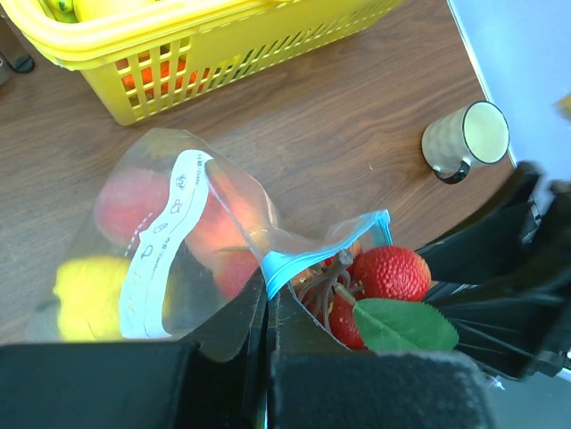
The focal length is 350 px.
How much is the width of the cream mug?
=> approximately 8 cm
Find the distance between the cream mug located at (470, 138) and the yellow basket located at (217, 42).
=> approximately 36 cm
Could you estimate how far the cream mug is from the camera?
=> approximately 47 cm
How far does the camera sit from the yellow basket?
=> approximately 27 cm
